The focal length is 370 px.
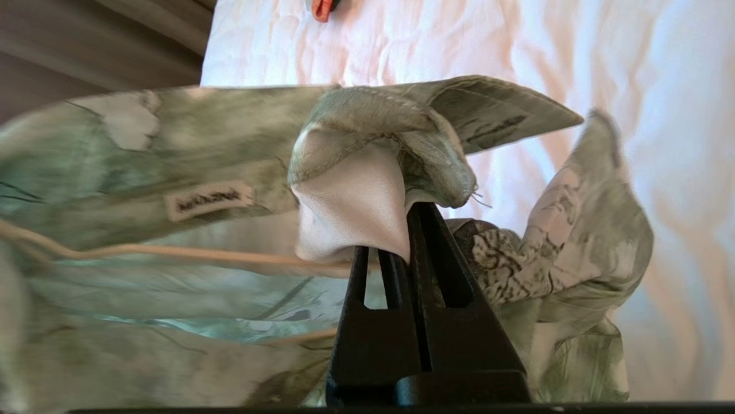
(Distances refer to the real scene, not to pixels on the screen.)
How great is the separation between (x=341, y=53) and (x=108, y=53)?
3.957ft

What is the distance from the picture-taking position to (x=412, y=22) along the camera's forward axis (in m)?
0.492

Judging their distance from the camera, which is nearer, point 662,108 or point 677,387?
point 677,387

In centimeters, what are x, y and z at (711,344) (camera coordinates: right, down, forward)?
(22.7, 8.9, 24.5)

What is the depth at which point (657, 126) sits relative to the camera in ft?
1.007

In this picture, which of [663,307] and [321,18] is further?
[321,18]

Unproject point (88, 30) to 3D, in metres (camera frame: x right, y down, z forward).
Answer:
(-0.967, -0.619, 1.260)

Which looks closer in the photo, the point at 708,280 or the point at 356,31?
the point at 708,280

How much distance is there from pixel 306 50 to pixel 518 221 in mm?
452

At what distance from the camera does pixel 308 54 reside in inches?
24.00

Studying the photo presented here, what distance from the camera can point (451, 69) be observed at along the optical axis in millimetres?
441

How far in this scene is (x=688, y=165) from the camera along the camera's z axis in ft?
0.953

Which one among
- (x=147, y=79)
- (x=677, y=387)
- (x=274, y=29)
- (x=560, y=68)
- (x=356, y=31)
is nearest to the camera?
(x=677, y=387)

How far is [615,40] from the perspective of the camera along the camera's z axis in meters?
0.337

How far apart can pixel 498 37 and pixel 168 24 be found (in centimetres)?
131.3

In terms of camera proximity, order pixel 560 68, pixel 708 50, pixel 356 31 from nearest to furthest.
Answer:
pixel 708 50
pixel 560 68
pixel 356 31

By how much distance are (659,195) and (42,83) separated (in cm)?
162.6

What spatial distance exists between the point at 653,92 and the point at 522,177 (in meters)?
0.125

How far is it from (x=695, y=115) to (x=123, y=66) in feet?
5.390

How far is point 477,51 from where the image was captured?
42.4cm

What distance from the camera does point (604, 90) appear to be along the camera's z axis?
1.100 ft

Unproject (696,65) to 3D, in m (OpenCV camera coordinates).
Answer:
(0.265, -0.117, 0.298)

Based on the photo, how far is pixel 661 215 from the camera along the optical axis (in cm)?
29.1
